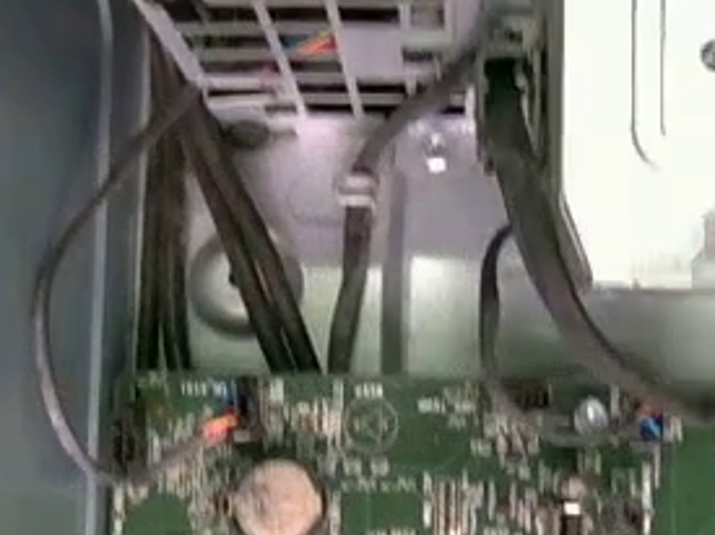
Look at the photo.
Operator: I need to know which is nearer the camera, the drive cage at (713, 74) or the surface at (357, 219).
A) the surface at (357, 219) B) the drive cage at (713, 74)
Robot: B
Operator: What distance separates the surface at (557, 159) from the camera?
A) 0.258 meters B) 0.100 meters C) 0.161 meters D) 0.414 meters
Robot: C
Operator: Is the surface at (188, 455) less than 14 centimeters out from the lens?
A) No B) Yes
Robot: A
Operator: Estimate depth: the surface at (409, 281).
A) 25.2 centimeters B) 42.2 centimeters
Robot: A
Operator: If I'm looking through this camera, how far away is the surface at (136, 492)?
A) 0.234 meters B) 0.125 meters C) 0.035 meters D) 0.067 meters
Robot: A
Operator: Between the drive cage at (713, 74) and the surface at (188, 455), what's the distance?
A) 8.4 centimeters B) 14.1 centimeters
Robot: B
